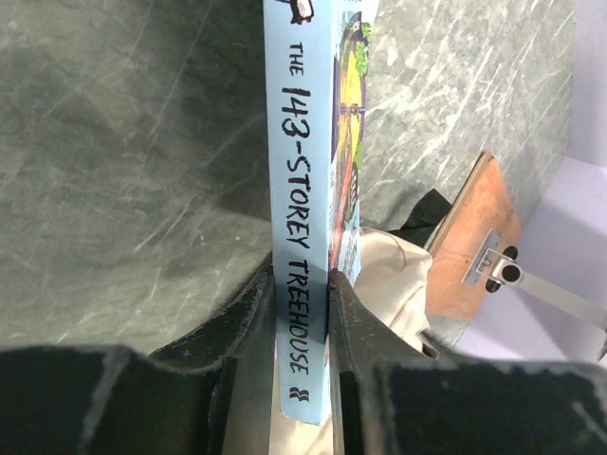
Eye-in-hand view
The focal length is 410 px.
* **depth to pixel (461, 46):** 350 millimeters
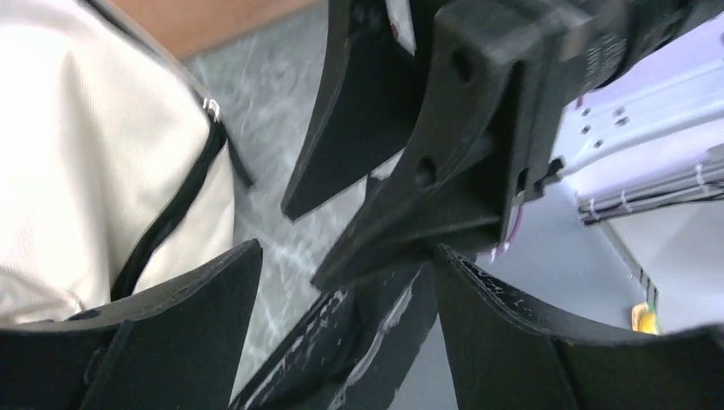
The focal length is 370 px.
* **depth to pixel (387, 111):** 162 millimeters
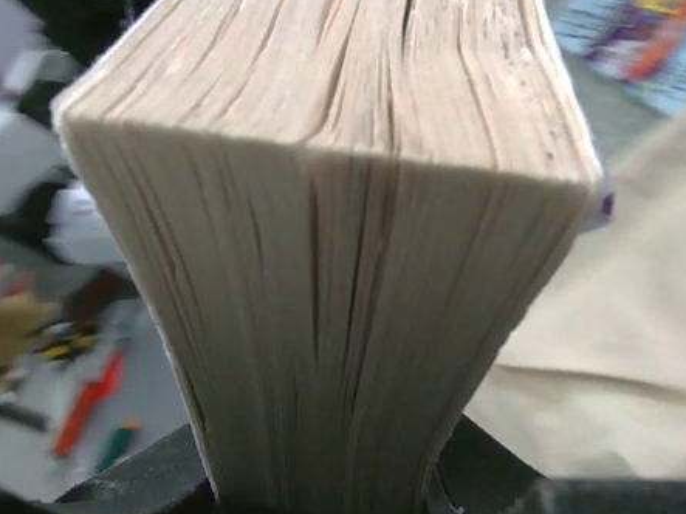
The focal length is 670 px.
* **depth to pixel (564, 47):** 641 millimeters
